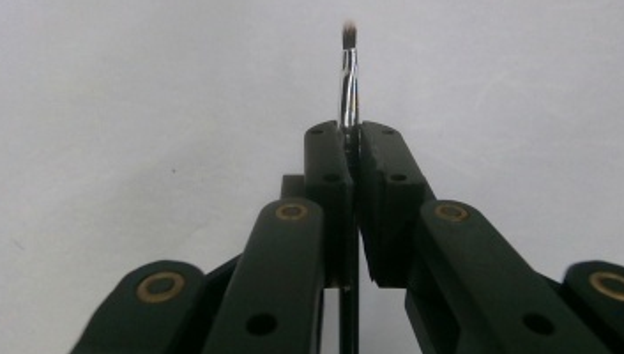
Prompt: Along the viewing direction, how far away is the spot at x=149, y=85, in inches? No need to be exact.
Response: About 6 inches.

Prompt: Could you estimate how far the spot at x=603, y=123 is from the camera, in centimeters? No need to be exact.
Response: About 16 centimeters.

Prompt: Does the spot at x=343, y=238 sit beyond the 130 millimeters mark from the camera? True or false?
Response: False.

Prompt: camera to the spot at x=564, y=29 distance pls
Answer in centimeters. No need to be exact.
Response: About 17 centimeters.

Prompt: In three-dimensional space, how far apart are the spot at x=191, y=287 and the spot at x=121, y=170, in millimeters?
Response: About 103 millimeters.

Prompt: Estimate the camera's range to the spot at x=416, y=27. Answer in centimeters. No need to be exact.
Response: About 16 centimeters.

